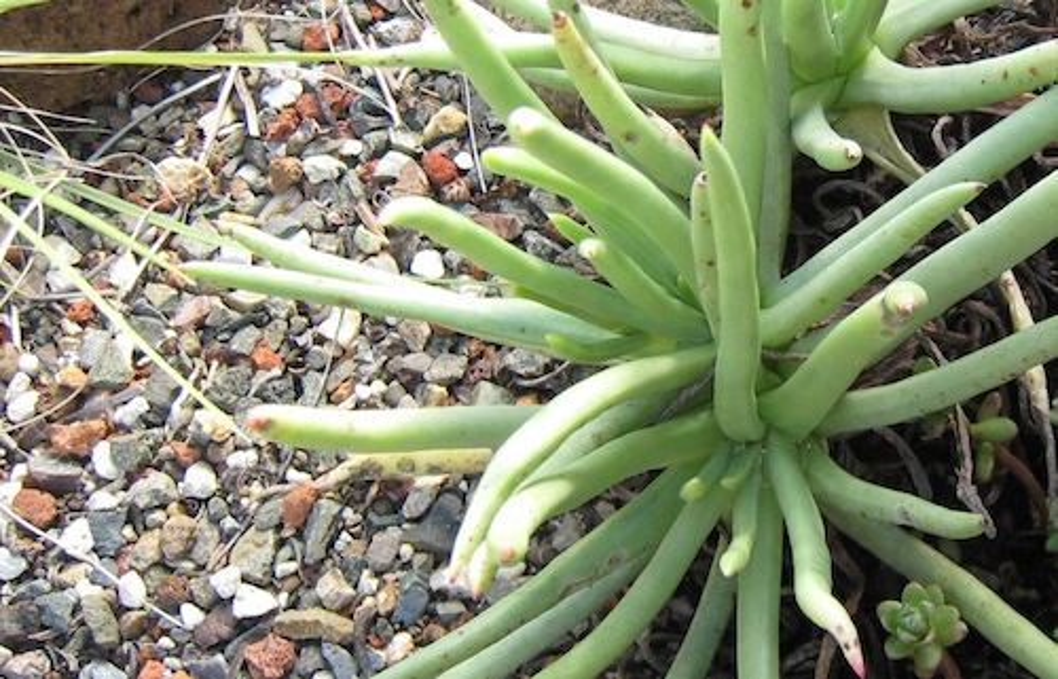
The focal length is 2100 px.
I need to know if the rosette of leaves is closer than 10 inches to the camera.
no

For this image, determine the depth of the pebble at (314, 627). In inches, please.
27.9

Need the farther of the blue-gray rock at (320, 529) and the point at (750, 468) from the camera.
blue-gray rock at (320, 529)

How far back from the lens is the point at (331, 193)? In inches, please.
31.2

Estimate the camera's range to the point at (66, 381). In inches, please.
30.3

